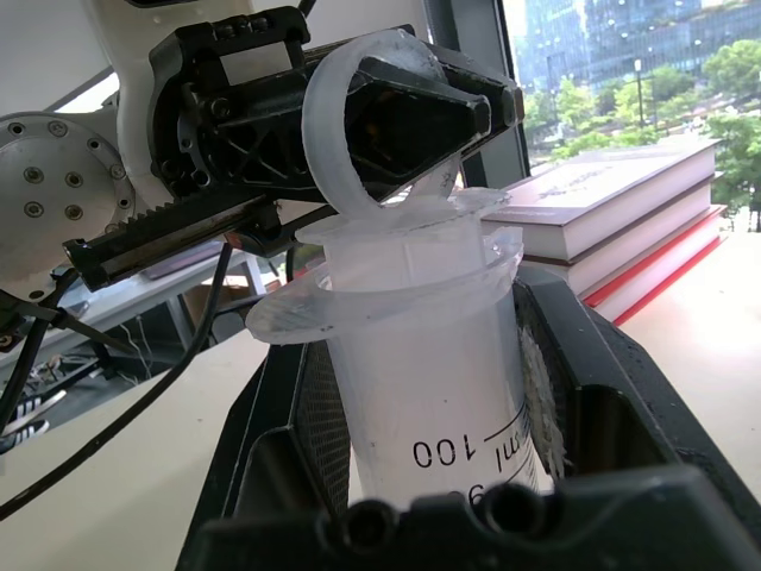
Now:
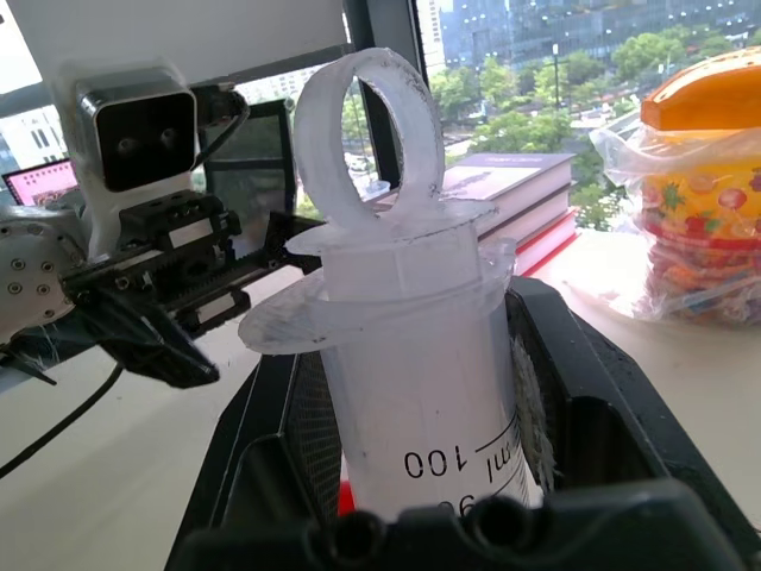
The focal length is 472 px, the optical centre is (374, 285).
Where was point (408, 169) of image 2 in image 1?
moved
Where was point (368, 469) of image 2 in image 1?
moved
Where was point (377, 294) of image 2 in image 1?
moved
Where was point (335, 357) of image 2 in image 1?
moved
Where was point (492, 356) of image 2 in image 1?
moved
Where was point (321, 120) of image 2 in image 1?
moved
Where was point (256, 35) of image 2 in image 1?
hidden
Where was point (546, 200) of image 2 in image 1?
[662, 207]
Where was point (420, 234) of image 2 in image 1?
moved
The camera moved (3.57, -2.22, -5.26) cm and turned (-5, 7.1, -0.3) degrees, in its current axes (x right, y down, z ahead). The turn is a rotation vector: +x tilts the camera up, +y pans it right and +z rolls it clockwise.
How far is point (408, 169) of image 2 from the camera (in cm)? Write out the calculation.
In image 1: it moved, so can't triangulate
Estimated depth ≈ 7.8 cm
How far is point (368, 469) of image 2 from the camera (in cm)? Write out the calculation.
In image 1: it moved, so can't triangulate
Estimated depth ≈ 8.6 cm
